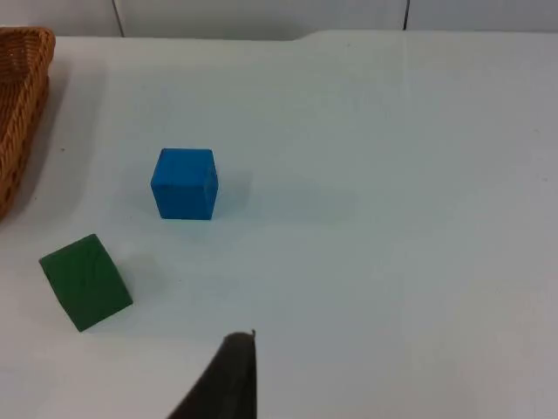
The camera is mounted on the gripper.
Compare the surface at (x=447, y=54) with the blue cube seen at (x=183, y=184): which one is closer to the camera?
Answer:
The blue cube seen at (x=183, y=184).
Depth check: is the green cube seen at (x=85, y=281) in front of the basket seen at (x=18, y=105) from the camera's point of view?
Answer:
Yes.
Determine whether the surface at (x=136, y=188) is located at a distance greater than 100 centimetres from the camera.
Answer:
No.
